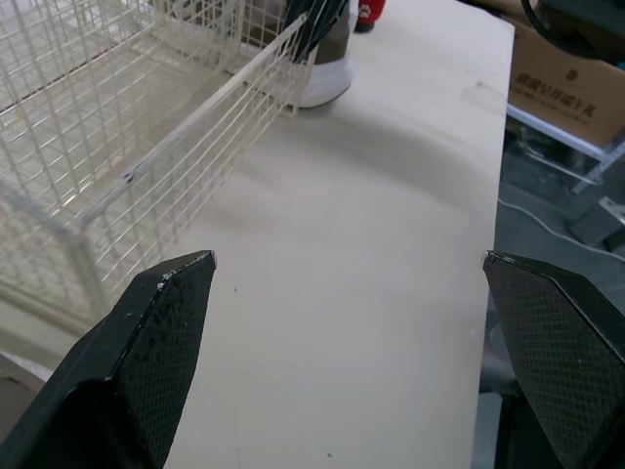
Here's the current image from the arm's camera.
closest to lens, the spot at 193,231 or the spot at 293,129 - The spot at 193,231
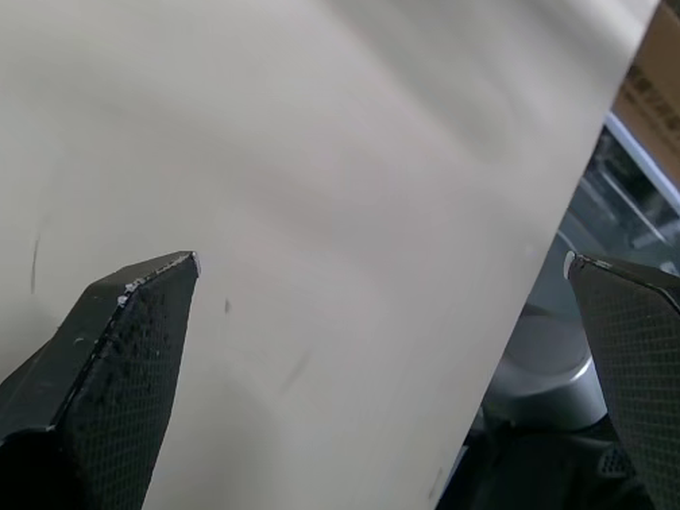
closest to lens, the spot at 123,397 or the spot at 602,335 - The spot at 123,397
